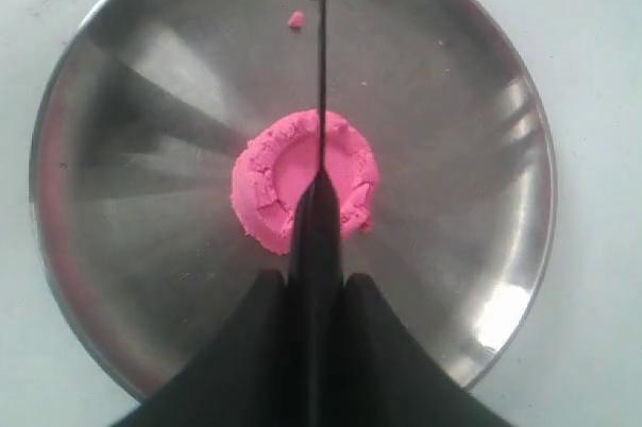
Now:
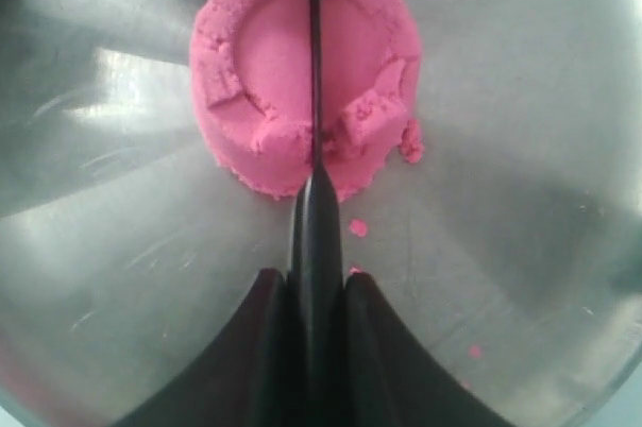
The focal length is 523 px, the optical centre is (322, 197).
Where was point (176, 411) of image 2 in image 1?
on the gripper
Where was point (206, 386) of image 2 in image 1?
on the gripper
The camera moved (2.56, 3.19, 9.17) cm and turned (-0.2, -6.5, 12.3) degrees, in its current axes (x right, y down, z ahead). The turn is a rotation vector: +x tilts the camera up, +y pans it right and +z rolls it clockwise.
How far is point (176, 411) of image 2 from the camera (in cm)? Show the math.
Same point in image 1: it moves with the camera, so can't triangulate
Estimated depth: about 7.0 cm
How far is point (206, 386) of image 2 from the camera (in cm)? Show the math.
Same point in image 1: it moves with the camera, so can't triangulate
Estimated depth: about 7.6 cm
